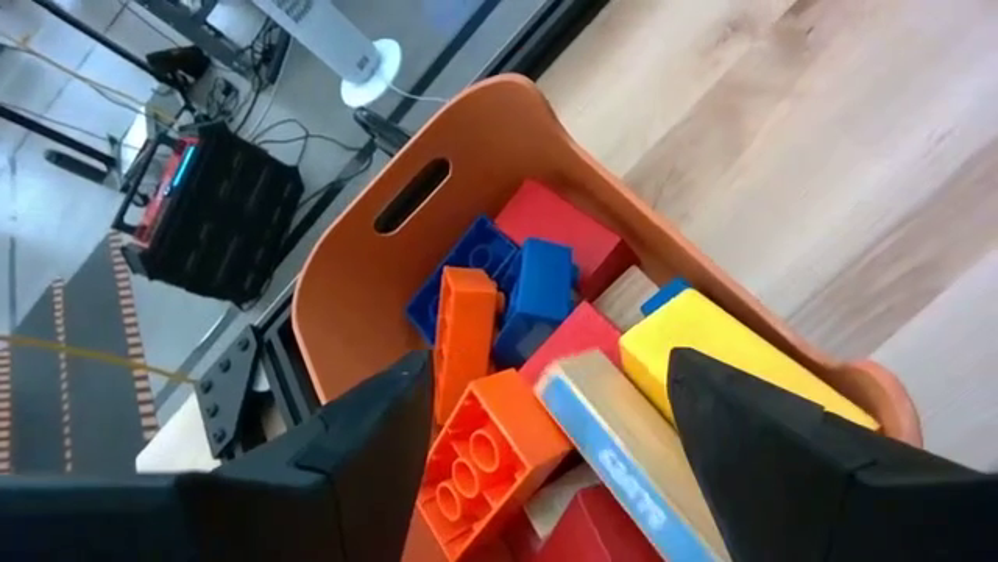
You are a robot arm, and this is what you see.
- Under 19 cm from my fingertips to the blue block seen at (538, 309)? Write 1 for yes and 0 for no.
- 1
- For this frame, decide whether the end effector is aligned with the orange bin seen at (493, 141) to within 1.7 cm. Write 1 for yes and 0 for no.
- 0
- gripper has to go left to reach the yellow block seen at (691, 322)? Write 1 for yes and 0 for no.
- 0
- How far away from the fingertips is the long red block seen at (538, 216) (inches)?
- 5 in
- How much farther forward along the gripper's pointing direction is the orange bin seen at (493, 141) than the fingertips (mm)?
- 140 mm
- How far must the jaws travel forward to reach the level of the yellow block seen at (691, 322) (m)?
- 0.04 m
